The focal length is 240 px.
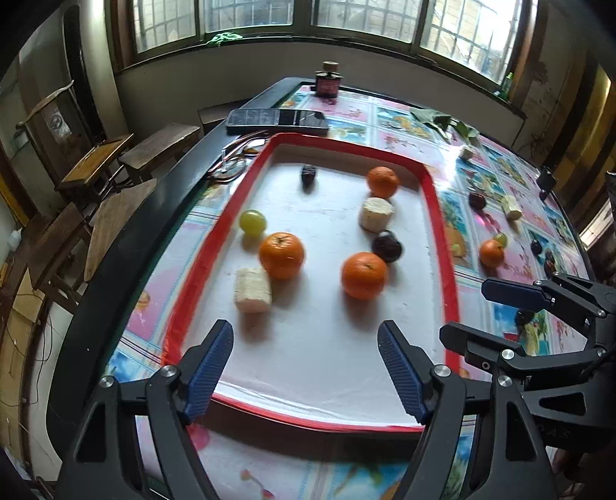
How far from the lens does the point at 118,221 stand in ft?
1.86

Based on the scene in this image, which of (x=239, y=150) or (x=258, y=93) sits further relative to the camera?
(x=258, y=93)

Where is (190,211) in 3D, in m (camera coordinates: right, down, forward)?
(-0.125, -0.053, 0.233)

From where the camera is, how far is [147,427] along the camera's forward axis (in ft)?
0.36

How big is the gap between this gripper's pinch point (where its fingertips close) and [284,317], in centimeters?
4.6

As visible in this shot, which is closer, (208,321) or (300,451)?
(300,451)

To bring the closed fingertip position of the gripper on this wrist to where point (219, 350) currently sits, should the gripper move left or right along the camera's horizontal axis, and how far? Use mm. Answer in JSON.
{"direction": "left", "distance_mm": 37}

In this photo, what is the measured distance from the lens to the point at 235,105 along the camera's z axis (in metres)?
1.05

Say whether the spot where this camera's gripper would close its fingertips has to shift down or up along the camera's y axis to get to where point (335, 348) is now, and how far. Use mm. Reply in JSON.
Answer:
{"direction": "down", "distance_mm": 29}

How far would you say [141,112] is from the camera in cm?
111.1

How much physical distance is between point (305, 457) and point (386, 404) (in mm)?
68

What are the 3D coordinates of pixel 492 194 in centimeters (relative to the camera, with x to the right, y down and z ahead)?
(31.9, -11.2, 30.1)

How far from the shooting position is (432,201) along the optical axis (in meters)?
0.24

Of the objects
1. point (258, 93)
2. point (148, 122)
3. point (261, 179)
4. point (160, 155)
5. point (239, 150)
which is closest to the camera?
point (261, 179)

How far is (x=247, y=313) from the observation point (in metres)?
0.17

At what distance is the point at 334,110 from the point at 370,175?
0.27 m

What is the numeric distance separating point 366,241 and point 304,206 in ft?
0.23

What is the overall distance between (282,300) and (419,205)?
7.71 inches

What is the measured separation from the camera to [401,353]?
83 mm

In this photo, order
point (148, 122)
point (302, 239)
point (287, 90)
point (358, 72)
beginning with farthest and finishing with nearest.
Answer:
point (148, 122) > point (358, 72) > point (287, 90) > point (302, 239)

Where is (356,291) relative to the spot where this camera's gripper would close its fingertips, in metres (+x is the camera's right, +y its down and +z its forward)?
(0.037, -0.012, 0.036)

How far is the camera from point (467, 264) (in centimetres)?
21.8

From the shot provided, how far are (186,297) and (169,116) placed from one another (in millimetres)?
1637

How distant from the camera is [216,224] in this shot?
184mm

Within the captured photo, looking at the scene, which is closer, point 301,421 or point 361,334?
point 301,421

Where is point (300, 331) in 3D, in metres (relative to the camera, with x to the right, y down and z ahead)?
(-0.004, 0.052, 0.168)

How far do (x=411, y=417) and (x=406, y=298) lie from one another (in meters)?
0.10
